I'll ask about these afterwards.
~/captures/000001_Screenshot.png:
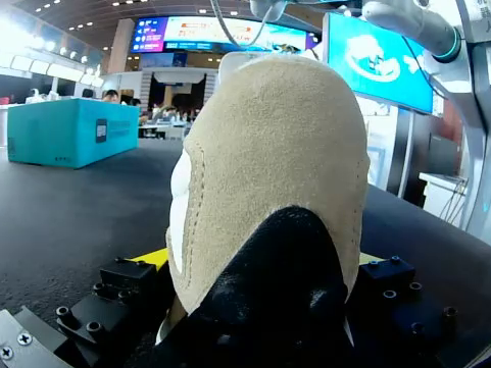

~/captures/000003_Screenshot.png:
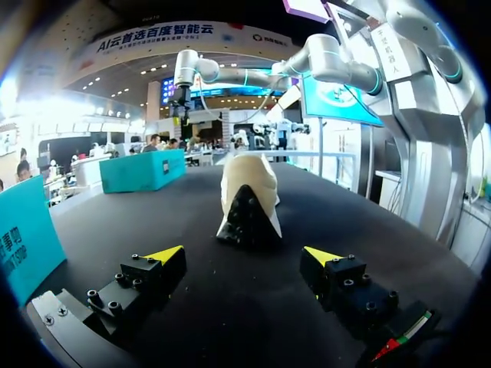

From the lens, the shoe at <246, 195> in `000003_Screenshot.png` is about 19.0 centimeters away.
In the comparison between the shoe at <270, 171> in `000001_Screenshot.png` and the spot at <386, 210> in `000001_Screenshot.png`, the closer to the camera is the shoe at <270, 171> in `000001_Screenshot.png`.
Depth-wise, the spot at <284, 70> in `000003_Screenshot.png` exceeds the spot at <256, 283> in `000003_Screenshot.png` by 48.8 centimeters.
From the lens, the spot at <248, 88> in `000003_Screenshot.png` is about 642.5 centimeters away.
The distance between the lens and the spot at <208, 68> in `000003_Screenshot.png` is 58.5 centimeters.
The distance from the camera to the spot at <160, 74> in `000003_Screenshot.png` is 532.7 centimeters.
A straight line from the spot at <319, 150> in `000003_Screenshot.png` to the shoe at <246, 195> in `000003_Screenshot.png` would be 166.1 centimeters long.
